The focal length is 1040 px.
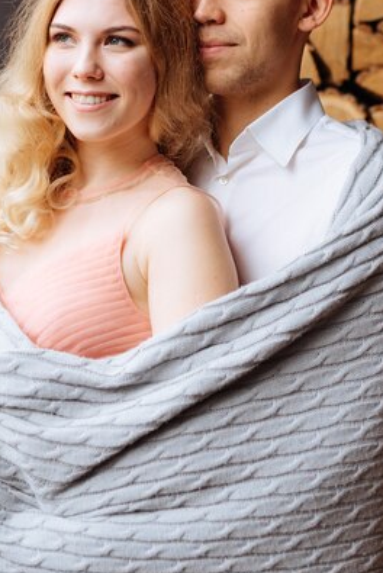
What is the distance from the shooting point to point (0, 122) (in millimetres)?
1744

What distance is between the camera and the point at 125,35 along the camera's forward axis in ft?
5.13

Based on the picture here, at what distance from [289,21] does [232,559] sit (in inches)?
37.3

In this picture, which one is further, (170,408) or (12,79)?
(12,79)

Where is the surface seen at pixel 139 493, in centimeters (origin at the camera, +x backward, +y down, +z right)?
(-143, 28, -7)

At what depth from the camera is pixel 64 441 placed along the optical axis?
4.71ft

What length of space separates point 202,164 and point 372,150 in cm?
37

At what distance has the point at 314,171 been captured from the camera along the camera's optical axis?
67.8 inches

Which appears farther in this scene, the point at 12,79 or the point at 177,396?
the point at 12,79

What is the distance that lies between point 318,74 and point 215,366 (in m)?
1.28

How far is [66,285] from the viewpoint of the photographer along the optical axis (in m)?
1.55

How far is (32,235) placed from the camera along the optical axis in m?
1.66

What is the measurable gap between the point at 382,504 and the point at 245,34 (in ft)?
2.65

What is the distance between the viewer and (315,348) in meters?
1.49

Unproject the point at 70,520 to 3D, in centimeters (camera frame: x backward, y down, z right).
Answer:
(-145, 32, -17)

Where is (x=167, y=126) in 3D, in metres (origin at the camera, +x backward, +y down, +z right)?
(-1.66, -0.26, -0.04)

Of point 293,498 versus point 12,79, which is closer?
point 293,498

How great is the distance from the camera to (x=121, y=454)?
1445 millimetres

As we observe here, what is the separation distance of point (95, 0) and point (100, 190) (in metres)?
0.30

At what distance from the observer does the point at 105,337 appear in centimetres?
155

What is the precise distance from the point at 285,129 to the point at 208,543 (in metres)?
0.73
